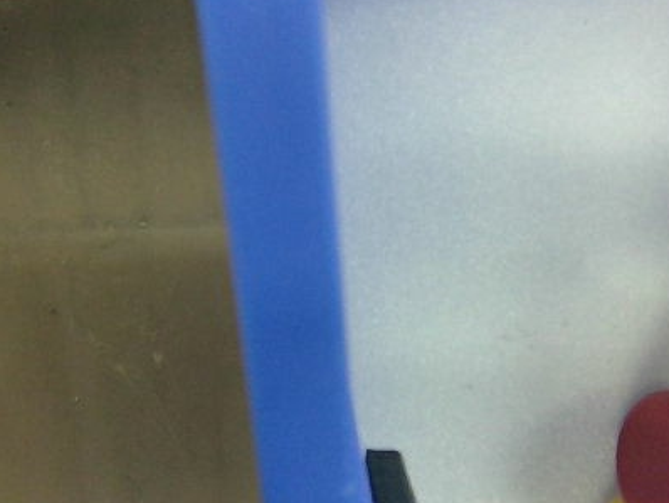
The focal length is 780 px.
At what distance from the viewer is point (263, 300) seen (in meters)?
0.094

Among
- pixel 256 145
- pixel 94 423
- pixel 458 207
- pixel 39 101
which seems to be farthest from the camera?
pixel 94 423

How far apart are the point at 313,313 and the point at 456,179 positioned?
0.163m

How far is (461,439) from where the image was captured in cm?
28.6

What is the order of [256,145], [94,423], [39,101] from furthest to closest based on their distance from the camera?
[94,423]
[39,101]
[256,145]

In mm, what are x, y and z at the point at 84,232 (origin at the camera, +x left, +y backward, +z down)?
(82, -249, -6)

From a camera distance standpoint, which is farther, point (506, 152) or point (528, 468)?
point (528, 468)

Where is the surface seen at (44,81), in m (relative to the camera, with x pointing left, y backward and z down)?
(0.088, -0.229, -0.051)

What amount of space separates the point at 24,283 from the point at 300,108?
196mm

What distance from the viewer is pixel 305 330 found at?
3.77 inches

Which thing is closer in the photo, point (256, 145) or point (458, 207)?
point (256, 145)

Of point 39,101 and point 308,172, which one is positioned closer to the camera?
point 308,172

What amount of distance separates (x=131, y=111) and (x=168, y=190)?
0.028 metres

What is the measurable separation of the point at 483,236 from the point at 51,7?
0.496 feet

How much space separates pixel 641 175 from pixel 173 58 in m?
0.151

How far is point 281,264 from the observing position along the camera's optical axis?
0.093 m

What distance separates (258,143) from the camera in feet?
0.287

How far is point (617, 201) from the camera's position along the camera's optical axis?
258 mm

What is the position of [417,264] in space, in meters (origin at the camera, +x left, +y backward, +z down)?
(-0.027, -0.259, 0.004)

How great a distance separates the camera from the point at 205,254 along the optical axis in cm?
25.6

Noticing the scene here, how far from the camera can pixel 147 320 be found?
0.864 ft

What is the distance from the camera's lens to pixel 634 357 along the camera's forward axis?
280 mm

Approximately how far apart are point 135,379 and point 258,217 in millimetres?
198
